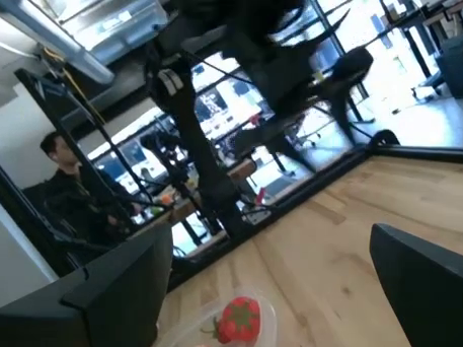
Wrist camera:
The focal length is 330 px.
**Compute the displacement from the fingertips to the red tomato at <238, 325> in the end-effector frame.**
1.0 inches to the left / 9.9 inches down / 8.7 inches forward

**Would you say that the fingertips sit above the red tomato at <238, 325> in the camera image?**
yes

